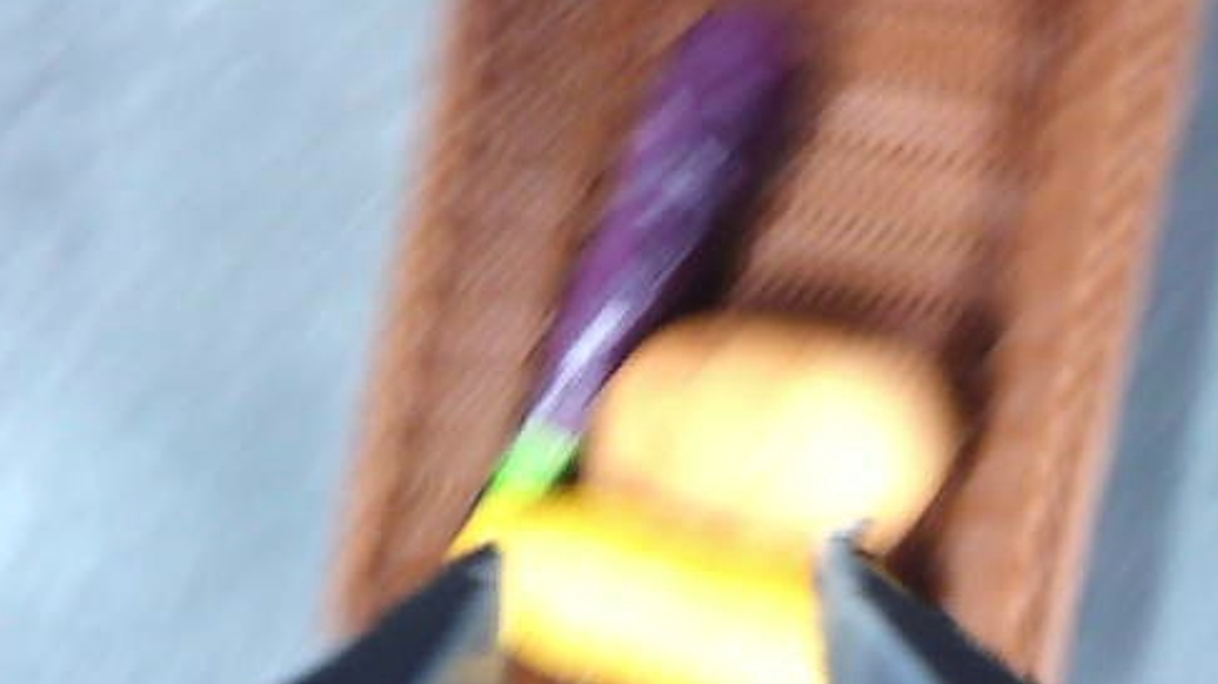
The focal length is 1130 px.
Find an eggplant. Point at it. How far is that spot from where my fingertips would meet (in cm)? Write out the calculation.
Where the fingertips would meet: pixel (680, 565), depth ~ 13.4 cm
Eggplant: pixel (702, 144), depth ~ 29.8 cm
Forward = object depth - fingertip depth = 29.8 - 13.4 = 16.4 cm
Right of the fingertips ~ 0.6 cm
Down from the fingertips ~ -8.0 cm
Total distance = sqrt(forward**2 + right**2 + down**2) = sqrt(16.4**2 + 0.6**2 + (-8.0)**2) = 18.3 cm
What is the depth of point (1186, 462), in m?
0.31
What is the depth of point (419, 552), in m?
0.33
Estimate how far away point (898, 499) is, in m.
0.27
